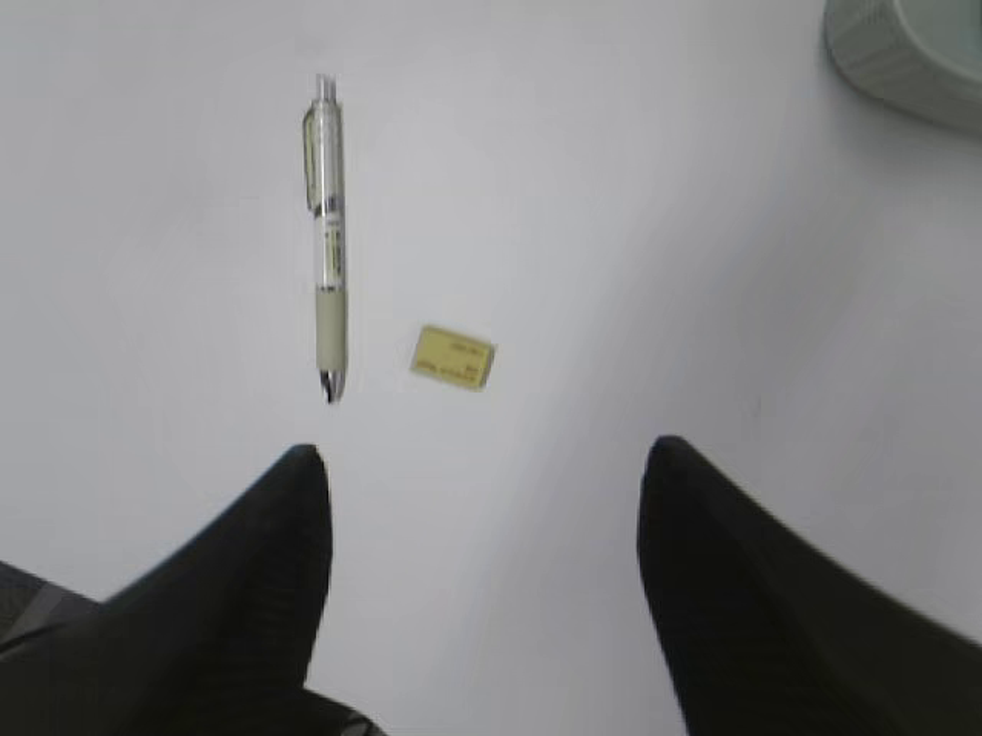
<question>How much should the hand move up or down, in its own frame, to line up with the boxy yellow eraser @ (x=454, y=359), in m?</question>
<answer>0.071 down</answer>
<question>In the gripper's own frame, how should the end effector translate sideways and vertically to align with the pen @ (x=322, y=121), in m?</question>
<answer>0.065 left, 0.025 up</answer>
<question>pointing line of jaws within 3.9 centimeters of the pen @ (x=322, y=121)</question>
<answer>No.</answer>
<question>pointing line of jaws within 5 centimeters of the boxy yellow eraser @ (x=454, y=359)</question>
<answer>No.</answer>
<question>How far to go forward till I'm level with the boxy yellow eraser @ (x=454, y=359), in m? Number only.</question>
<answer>0.198</answer>
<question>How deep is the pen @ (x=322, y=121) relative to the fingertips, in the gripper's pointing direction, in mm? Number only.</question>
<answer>232</answer>
